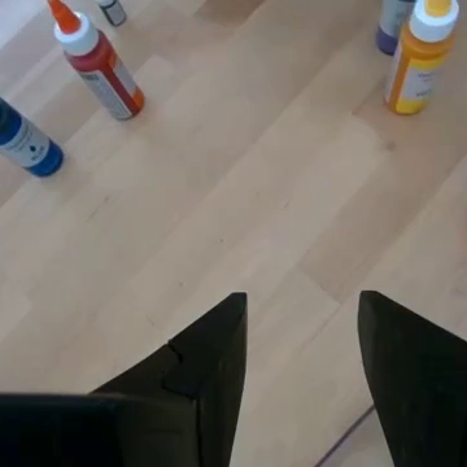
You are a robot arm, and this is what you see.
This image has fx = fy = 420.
Say how far the tool tip is from the cap seen at column 433, row 18. Answer in millimetres. A rough figure will do. Answer in JSON. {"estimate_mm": 237}
If I want the fingers aimed exactly at the tiny bottle seen at column 424, row 44, how do I shift them without going forward? Answer in millimetres. A rough figure will do. Answer in JSON. Use signs: + is right and up. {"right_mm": 102, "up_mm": 81}
how far is the tiny bottle seen at column 424, row 44 in front of gripper along the direction its pointing
Answer in millimetres. A rough figure will do. Answer in JSON. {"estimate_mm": 203}
